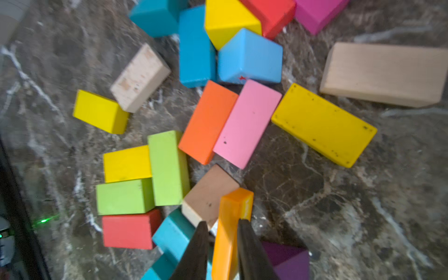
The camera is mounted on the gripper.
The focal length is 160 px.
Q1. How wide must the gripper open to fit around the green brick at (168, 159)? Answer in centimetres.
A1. 3.3 centimetres

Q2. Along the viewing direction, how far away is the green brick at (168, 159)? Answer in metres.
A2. 0.139 metres

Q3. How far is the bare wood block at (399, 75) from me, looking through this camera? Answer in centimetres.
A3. 9.6 centimetres

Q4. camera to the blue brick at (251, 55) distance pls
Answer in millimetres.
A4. 112 millimetres

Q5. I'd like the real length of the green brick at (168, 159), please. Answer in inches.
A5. 2.4 inches

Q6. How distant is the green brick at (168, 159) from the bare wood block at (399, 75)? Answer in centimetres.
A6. 17.1 centimetres

